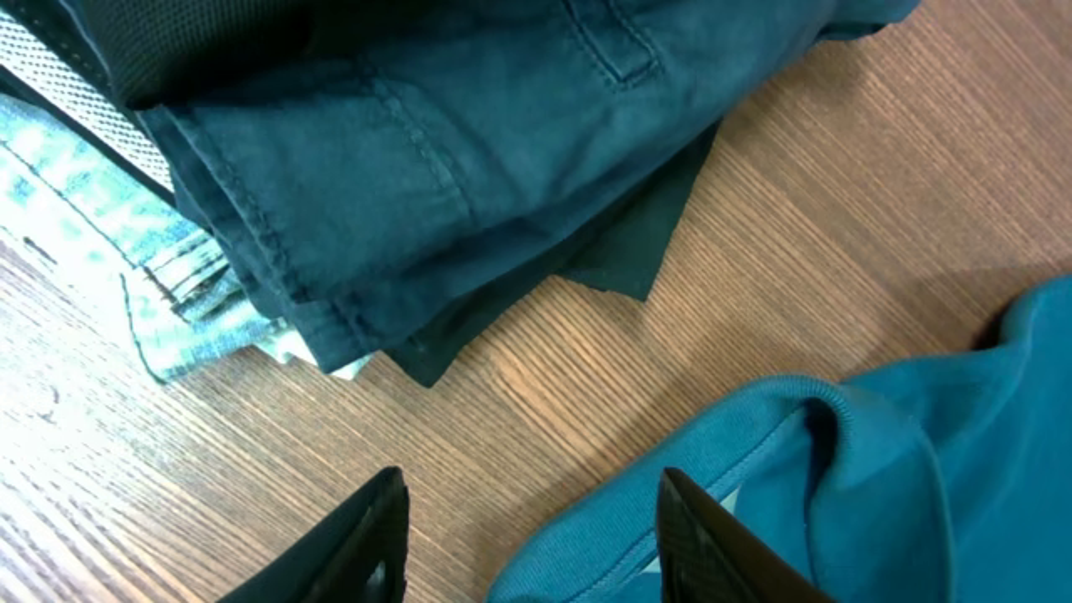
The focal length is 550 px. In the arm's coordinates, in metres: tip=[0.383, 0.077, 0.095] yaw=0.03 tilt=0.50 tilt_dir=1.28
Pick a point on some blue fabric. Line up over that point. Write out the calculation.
Blue fabric: pixel (895, 468)
Spot straight below the gripper: (484, 399)
Gap right in the picture ≈ 0.151 m
Gap up in the picture ≈ -0.025 m
Picture right, in the arm's axes = (cos(yaw), sin(yaw)) = (cos(0.03), sin(0.03)) = (1.000, 0.030)
Picture up, in the arm's axes = (-sin(yaw), cos(yaw)) = (-0.030, 1.000)
Move = gap right × picture right + gap up × picture up = 0.151 × (1.000, 0.030) + (-0.025) × (-0.030, 1.000) = (0.152, -0.020) m
Target = tip + move = (0.383, 0.077) + (0.152, -0.020) = (0.535, 0.057) m
Length of the move = √(0.152² + (-0.020)²) = 0.153 m
Lined up before moving (within 0.02 m)? 0.153 ≥ 0.02, so no
